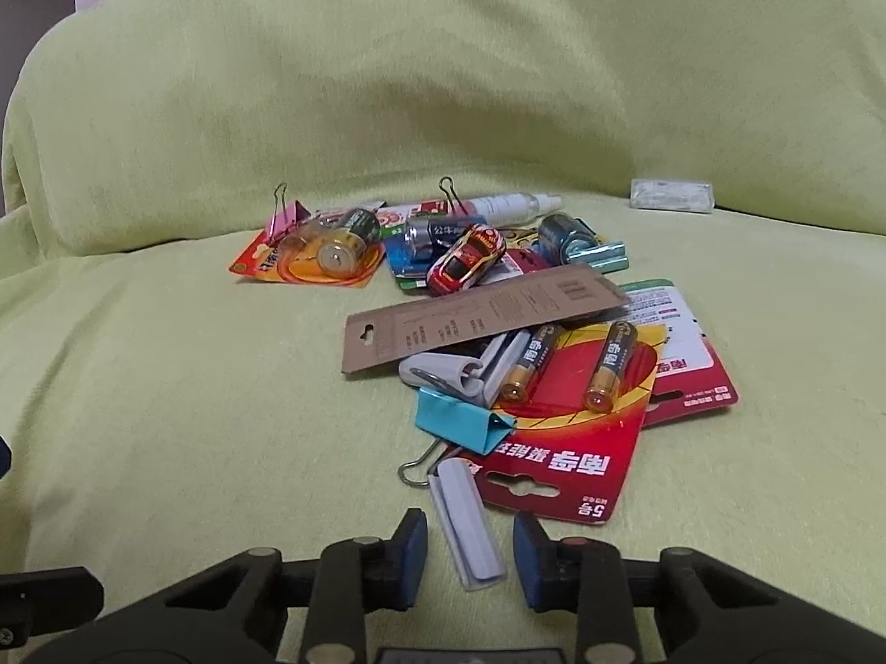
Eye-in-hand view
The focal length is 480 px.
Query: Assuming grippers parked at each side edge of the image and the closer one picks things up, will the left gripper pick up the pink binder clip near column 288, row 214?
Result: yes
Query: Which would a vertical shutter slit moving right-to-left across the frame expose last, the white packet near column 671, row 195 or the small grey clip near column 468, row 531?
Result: the small grey clip
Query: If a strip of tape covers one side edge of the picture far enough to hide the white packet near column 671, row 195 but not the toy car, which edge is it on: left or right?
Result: right
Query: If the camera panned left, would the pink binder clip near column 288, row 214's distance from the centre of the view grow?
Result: no
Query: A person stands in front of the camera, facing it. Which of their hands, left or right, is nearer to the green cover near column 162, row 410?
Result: right
